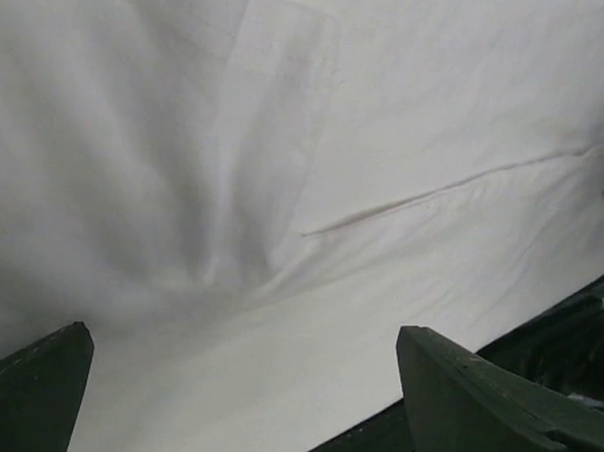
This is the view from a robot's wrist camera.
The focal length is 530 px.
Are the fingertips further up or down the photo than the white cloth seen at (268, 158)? down
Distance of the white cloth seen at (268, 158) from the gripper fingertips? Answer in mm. 64
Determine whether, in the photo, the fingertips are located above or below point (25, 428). above
